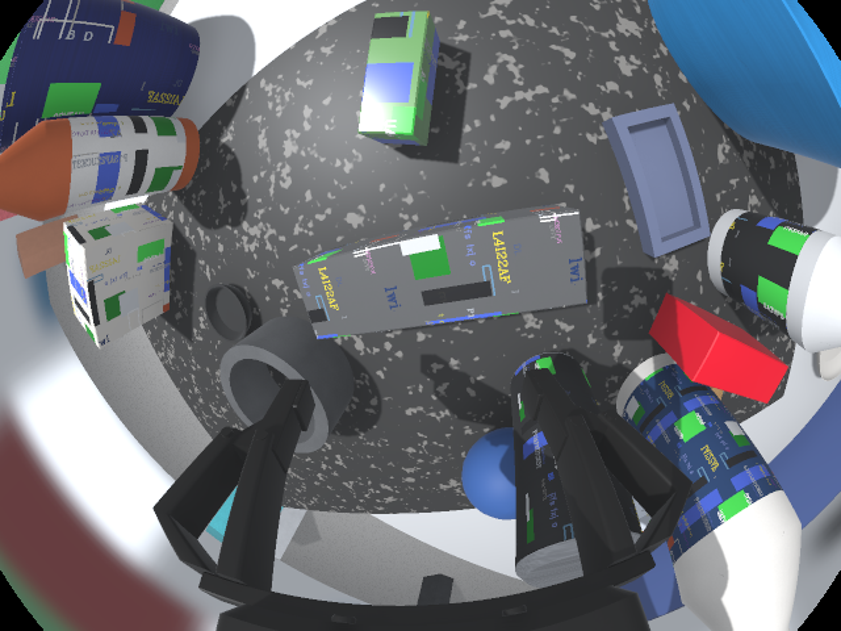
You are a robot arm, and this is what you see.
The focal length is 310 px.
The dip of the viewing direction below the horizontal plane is 64°.
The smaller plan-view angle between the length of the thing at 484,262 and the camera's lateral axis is 13°.
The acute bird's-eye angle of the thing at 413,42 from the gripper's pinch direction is 82°.
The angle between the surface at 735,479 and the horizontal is 90°.
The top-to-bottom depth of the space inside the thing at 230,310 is 1 centimetre.
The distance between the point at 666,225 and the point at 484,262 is 12 centimetres.
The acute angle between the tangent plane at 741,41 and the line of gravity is 9°.
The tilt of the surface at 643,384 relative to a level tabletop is 89°.
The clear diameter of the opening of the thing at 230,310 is 5 centimetres.
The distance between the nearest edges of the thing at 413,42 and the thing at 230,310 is 15 centimetres.
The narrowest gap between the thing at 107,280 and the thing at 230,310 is 7 centimetres.
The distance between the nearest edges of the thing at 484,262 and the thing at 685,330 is 8 centimetres.
